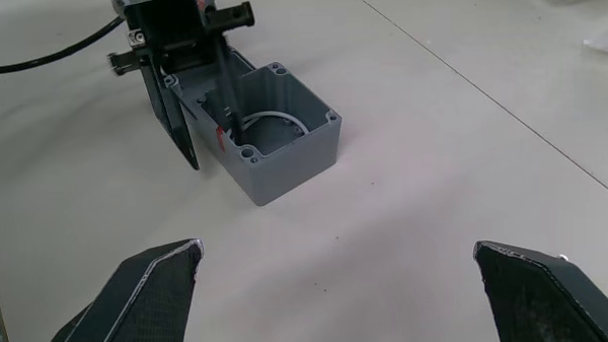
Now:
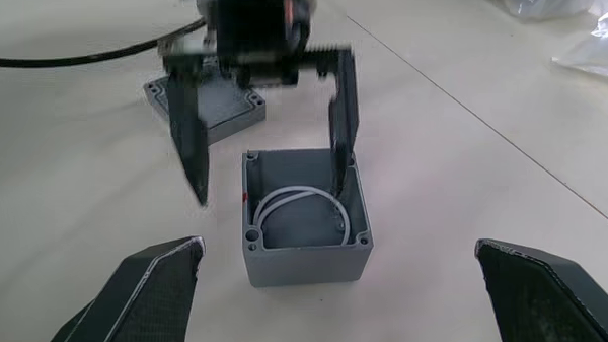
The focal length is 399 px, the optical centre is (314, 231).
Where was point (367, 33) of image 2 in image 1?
[385, 20]
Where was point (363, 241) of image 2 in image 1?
moved
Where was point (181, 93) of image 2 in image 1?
moved
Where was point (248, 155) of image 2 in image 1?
moved
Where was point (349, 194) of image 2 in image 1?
moved
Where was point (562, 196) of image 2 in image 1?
[587, 187]
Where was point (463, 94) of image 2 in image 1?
[484, 81]
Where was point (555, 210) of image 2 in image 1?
[578, 202]
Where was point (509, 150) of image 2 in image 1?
[530, 139]
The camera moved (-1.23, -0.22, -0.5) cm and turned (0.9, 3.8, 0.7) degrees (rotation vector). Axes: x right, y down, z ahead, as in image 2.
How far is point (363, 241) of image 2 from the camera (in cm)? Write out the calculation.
Match in image 1: it moved, so can't triangulate
Depth ~ 21.1 cm
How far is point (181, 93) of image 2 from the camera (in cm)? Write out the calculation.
Match in image 1: it moved, so can't triangulate
Depth ~ 19.9 cm
